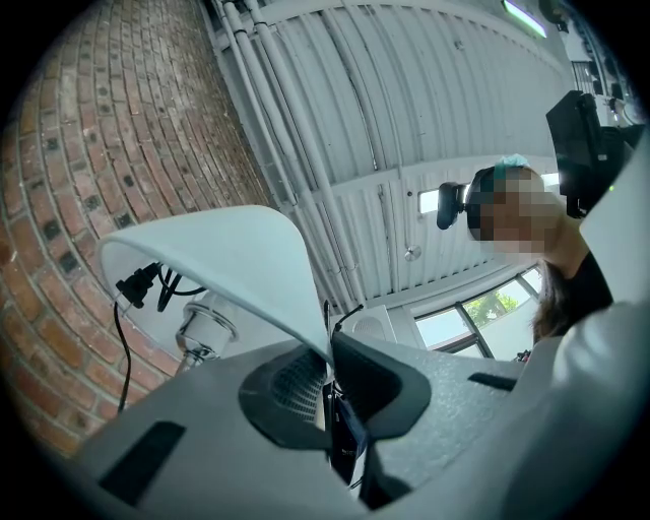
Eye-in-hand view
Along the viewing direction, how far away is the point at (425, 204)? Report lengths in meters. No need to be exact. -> 1.2 m.
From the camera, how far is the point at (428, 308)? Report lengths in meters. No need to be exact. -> 2.2 m.
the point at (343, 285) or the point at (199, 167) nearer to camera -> The point at (199, 167).
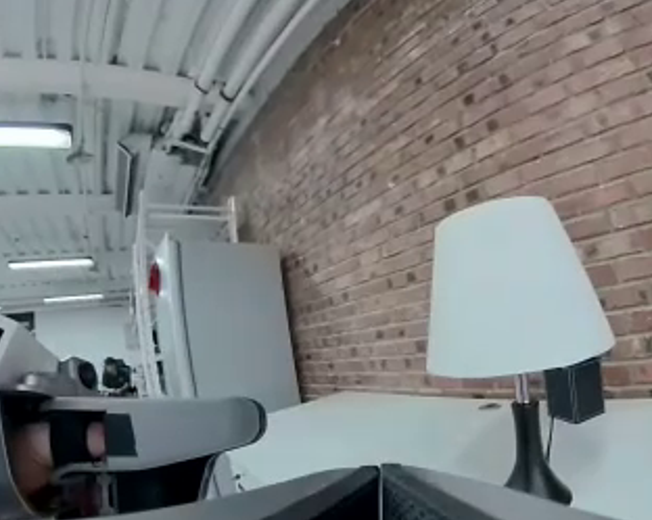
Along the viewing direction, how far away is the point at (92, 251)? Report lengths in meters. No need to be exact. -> 4.5 m.
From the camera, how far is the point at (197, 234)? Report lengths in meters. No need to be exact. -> 2.3 m.
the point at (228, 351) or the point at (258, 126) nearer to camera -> The point at (228, 351).
